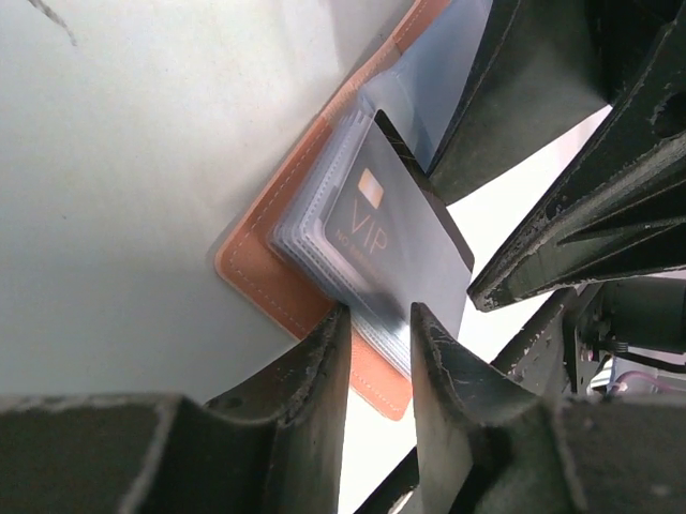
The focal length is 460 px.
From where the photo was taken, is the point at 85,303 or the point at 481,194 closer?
the point at 85,303

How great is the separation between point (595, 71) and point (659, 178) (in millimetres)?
56

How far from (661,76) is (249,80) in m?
0.099

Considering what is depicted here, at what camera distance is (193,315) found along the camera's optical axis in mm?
119

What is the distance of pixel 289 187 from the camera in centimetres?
13.6

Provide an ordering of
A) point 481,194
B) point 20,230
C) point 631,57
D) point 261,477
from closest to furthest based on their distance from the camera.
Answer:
point 261,477 < point 20,230 < point 631,57 < point 481,194

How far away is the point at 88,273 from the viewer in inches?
4.01

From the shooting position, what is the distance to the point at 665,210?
0.379 ft

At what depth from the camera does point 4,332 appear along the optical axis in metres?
0.092

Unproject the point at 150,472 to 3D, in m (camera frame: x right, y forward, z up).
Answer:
(-0.013, 0.032, -0.015)

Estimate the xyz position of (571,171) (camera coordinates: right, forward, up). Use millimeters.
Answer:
(58, 113, 22)

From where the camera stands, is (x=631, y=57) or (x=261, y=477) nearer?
(x=261, y=477)

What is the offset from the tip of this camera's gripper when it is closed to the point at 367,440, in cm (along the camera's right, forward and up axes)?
(-0.3, 2.3, -5.0)

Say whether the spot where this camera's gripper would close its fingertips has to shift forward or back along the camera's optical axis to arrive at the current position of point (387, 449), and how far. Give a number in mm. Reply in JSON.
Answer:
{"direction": "forward", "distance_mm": 33}

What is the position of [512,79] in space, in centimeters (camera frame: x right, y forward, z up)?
(5.4, 14.3, 5.7)

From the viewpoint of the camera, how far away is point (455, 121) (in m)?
0.153

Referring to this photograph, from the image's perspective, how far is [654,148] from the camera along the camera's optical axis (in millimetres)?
93

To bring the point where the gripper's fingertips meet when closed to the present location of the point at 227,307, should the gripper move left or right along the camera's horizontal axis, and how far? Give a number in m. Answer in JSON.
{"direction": "left", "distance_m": 0.042}

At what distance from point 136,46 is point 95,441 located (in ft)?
0.322

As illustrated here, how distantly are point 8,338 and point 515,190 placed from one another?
23.5 centimetres

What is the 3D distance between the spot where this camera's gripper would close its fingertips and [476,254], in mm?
97

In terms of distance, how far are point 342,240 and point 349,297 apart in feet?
0.062

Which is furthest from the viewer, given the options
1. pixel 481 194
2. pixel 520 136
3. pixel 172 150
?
pixel 481 194

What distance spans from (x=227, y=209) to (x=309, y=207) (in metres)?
0.021

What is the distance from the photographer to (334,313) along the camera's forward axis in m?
0.131

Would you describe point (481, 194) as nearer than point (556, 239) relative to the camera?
No

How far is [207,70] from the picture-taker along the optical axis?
118 mm
